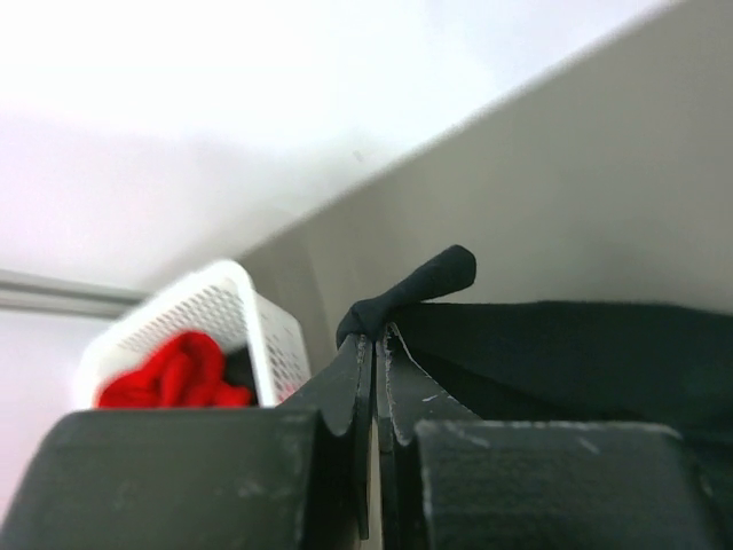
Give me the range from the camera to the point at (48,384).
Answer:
Roughly 45.0 cm.
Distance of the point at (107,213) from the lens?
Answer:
Roughly 39.1 cm.
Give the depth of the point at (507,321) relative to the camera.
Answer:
Roughly 30.5 cm.
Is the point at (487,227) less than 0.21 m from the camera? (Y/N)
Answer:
N.
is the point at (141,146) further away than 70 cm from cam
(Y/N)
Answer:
N.
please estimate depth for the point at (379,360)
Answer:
Roughly 10.8 cm.
